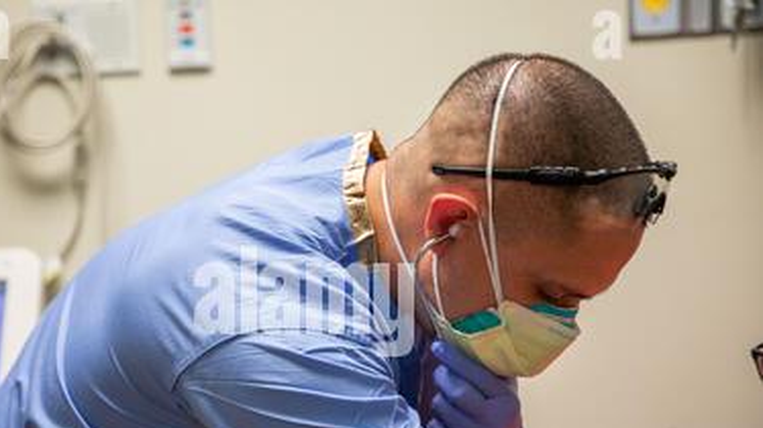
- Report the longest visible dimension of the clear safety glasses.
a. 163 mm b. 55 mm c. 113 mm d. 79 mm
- a
